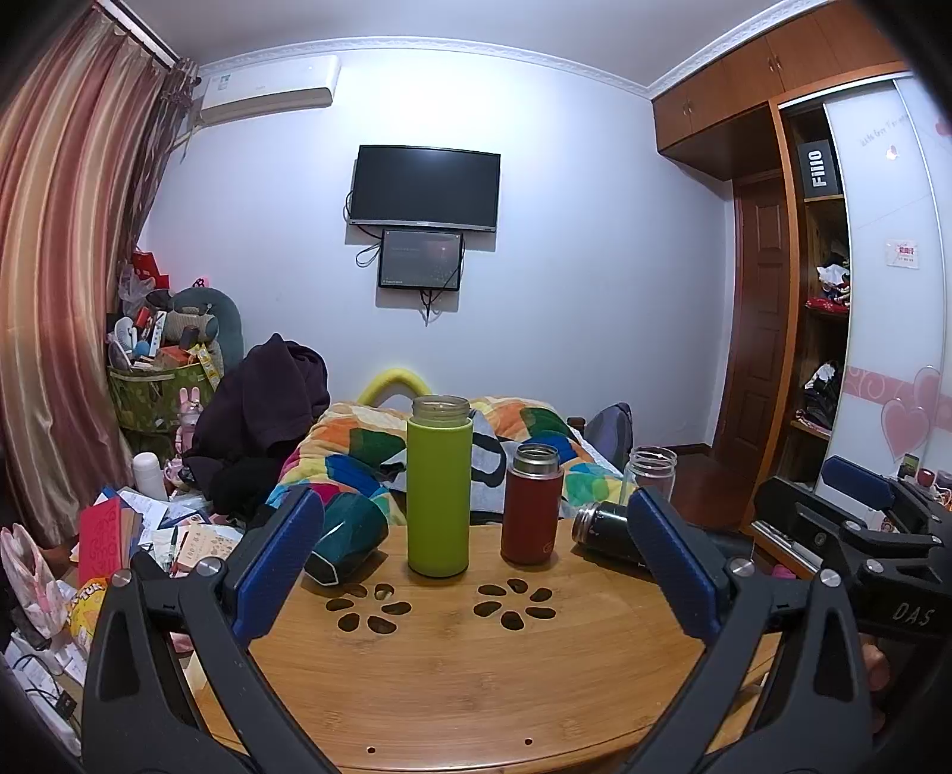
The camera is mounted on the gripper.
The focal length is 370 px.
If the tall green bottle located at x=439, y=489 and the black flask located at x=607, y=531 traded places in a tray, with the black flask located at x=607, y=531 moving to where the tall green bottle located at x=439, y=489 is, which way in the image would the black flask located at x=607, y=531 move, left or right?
Left.

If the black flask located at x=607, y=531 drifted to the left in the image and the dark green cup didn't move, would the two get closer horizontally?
Yes.

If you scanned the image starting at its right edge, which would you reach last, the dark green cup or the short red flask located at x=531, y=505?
The dark green cup.

